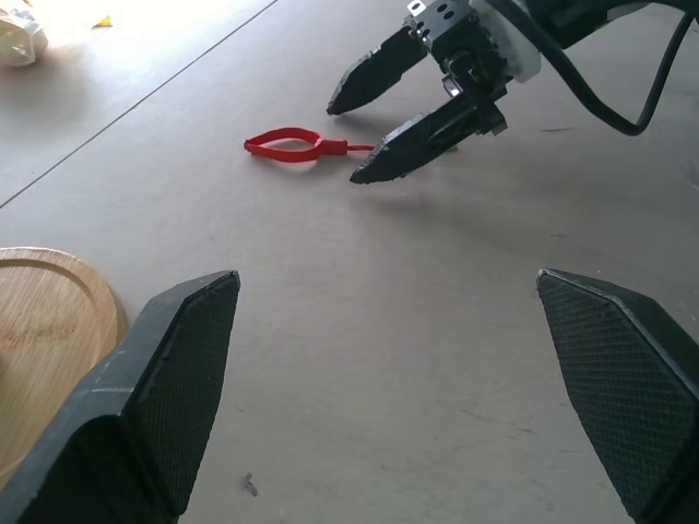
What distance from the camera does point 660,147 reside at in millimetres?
278

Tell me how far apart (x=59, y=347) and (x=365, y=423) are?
5.36 inches

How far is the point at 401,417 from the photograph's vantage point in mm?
175

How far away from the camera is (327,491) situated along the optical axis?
0.518ft

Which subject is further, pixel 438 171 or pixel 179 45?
pixel 179 45

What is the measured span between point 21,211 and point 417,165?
0.738ft

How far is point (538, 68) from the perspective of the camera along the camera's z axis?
217 mm

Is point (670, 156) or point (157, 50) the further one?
point (157, 50)

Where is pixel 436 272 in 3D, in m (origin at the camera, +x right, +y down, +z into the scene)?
(0.044, 0.004, 0.221)

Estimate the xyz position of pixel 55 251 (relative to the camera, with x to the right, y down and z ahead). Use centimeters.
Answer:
(-14.8, -0.6, 21.5)

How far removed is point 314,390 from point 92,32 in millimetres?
371

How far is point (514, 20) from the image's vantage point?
0.650 ft

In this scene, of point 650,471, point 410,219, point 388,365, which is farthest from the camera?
point 410,219

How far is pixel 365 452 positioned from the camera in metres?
0.167

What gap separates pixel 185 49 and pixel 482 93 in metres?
0.261

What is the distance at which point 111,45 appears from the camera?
35.1 cm

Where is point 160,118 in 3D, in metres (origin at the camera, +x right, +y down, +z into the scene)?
(-0.131, -0.101, 0.295)

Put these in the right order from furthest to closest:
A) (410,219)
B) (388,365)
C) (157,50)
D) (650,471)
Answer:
(157,50)
(410,219)
(388,365)
(650,471)

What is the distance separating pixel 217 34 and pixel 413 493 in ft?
1.232

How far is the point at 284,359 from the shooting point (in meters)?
0.190

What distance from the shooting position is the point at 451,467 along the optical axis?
0.538 ft

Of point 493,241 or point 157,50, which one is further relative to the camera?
point 157,50

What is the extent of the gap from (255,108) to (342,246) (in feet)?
0.453
